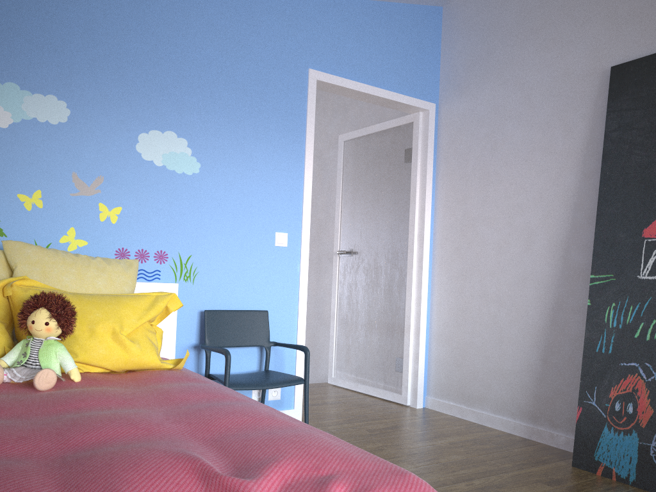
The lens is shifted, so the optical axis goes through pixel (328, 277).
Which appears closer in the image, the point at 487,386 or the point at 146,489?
the point at 146,489

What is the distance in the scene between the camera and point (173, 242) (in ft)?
9.81

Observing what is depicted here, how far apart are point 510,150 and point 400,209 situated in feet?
3.04

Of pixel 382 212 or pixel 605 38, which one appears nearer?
pixel 605 38

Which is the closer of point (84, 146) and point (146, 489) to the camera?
point (146, 489)

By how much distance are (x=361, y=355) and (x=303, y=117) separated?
1.90 m

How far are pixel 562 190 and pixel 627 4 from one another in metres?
0.96

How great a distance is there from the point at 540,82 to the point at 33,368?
2.99 meters

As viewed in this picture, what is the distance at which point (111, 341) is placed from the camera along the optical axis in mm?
2127

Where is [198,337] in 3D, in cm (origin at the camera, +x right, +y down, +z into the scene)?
(-70, 33, 307)

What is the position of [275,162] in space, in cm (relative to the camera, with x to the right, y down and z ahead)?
(-30, -67, 331)

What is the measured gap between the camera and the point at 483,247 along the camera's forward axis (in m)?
3.60

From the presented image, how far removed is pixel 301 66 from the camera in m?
3.39

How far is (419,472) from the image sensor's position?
259cm

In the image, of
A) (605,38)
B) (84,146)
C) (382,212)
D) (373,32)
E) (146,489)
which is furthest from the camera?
(382,212)

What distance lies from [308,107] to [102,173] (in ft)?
4.19

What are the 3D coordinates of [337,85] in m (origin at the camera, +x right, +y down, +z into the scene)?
(0.06, -1.19, 3.53)

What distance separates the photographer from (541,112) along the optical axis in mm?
3282

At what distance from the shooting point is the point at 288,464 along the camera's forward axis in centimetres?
120

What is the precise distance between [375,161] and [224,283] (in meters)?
1.79

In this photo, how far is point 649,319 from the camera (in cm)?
256

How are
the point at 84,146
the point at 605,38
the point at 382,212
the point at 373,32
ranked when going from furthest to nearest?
1. the point at 382,212
2. the point at 373,32
3. the point at 605,38
4. the point at 84,146

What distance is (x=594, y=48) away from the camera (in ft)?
9.90
